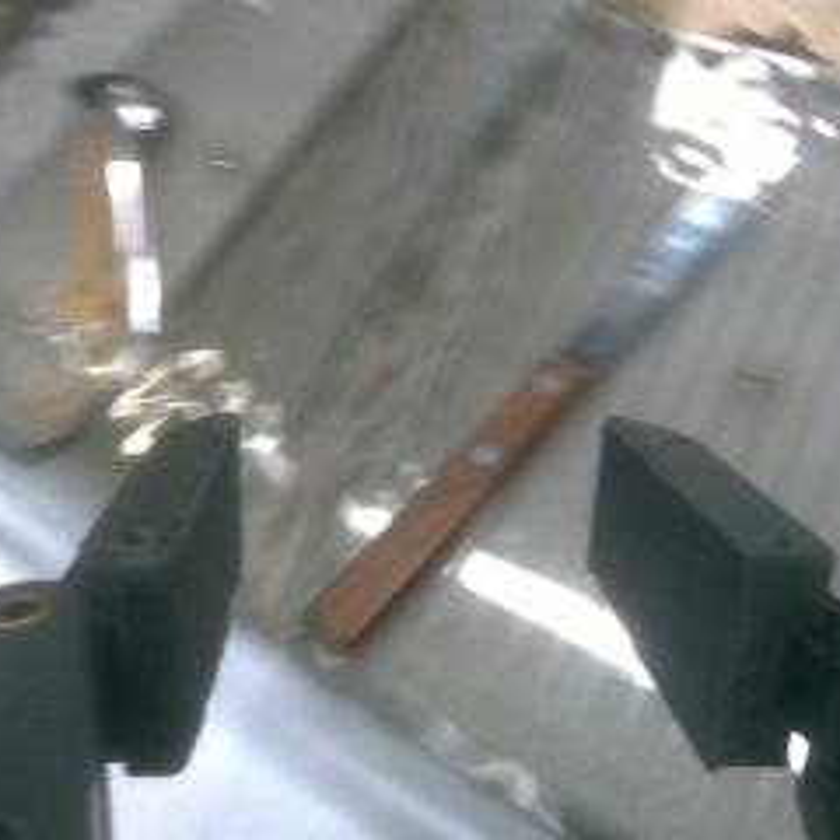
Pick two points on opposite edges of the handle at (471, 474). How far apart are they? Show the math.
Real size ≈ 10.3 cm
Edges: (321, 639), (572, 366)
Size in the image = √((572 - 321)² + (639 - 366)²) = 371 px
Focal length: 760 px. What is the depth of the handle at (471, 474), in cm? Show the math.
Distance from the camera = focal length · real size / size in the image = 760 · 10.3 / 371 = 21.1 cm
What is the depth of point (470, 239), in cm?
24.7
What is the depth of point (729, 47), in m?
0.269
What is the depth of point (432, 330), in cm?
23.3
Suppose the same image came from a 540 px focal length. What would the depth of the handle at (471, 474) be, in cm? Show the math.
Distance from the camera = focal length · real size / size in the image = 540 · 10.3 / 371 = 15.0 cm
